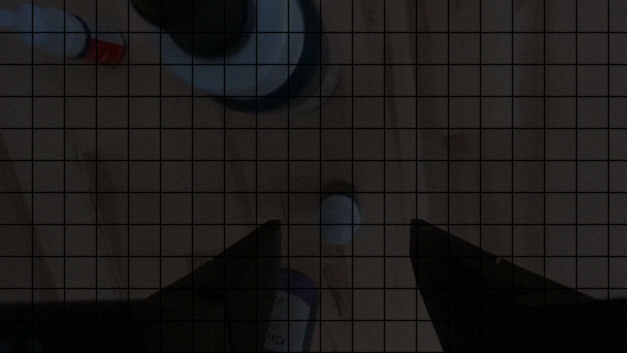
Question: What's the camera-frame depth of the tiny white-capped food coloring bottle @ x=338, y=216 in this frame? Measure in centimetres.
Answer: 12.1 cm

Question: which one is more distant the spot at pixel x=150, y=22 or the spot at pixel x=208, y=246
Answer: the spot at pixel x=208, y=246

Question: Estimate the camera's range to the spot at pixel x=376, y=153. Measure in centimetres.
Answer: 15.2 cm

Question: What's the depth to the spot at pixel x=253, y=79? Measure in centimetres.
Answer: 5.9 cm

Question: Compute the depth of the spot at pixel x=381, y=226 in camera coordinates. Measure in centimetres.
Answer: 15.9 cm

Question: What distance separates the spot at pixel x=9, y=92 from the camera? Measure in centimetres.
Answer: 16.9 cm

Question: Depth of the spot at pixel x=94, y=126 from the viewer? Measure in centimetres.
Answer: 16.7 cm

